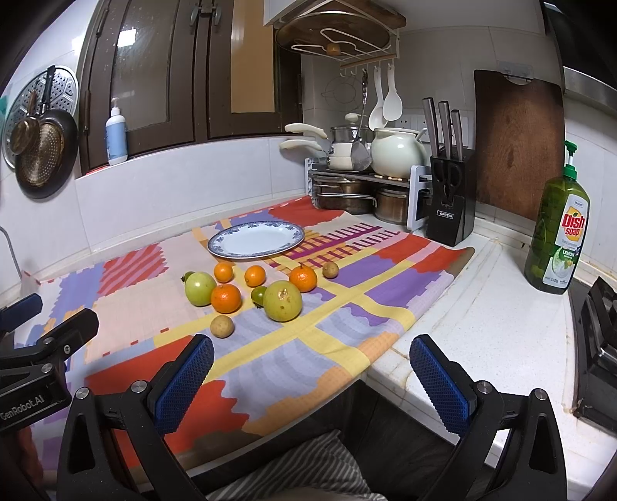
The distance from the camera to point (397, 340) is 0.24 meters.
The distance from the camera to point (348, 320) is 0.27 meters.
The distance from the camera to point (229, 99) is 0.58 meters.
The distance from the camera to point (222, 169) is 0.61 meters.
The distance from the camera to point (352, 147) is 0.60 meters.
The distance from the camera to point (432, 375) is 0.08 meters.
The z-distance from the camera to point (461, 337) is 0.24 meters.
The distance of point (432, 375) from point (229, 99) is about 0.81 meters.
